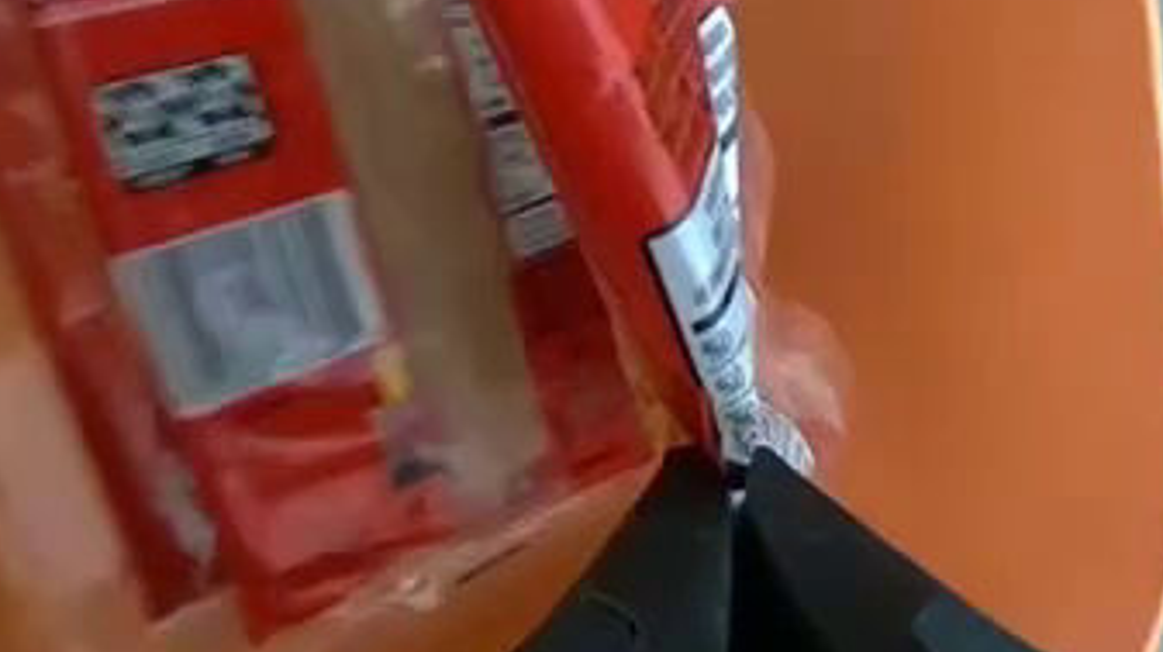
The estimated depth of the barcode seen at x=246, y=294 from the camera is 7 in.
